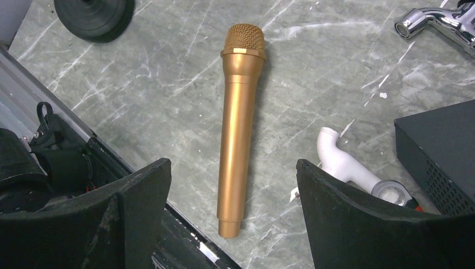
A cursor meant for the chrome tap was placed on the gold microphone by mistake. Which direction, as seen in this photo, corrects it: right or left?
right
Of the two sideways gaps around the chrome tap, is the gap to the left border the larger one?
yes
